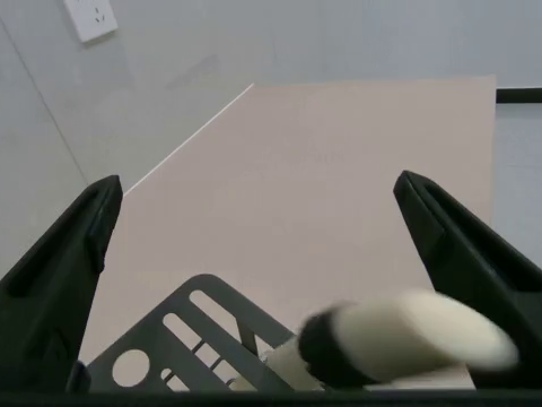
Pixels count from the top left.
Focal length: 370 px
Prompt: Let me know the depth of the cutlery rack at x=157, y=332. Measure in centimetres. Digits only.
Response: 17.6

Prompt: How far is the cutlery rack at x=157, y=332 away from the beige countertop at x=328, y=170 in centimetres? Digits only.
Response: 54.5

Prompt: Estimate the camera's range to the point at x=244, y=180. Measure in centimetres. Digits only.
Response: 69.4

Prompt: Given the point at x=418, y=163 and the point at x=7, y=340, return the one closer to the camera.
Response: point at x=7, y=340

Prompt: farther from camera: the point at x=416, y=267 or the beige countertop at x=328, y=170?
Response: beige countertop at x=328, y=170

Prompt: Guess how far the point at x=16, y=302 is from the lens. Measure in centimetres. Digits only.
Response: 7.1

